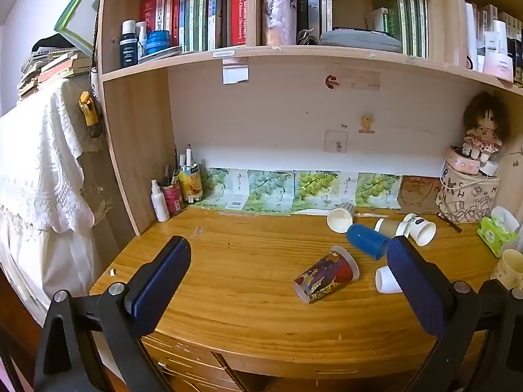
gripper aperture needed for the white cup at column 339, row 219?

7.2 centimeters

Guess how far the blue cup at column 369, row 241 is from the lens.

49.4 centimeters

What is the distance between the camera and the white cup at column 339, row 219?

61.8 centimeters

Measure how far the white cup at column 339, row 219 and the blue cup at column 369, row 241 are from each other.

13.5 centimeters

